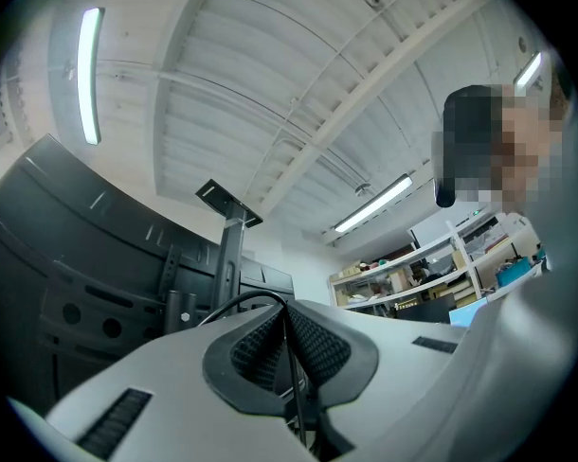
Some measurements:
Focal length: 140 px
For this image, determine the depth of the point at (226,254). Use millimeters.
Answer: About 363mm.
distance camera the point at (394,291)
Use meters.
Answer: About 1.901m.
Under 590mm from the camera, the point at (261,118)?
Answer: No.
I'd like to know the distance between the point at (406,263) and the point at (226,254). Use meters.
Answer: About 2.614m.
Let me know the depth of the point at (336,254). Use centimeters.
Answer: About 349.0cm.
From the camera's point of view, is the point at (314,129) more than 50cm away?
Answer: Yes.
